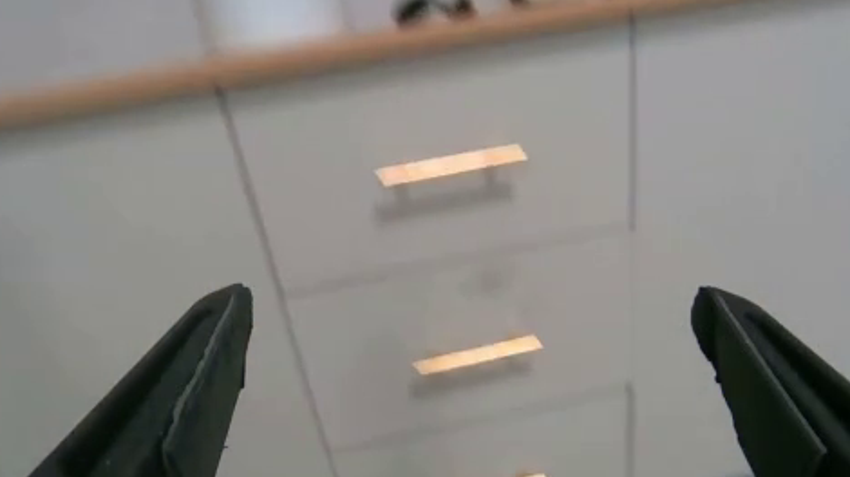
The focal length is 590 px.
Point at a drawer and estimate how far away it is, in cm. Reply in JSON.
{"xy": [530, 93], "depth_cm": 57.8}
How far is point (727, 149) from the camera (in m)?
0.64
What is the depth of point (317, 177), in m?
0.58
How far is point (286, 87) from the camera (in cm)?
53.6
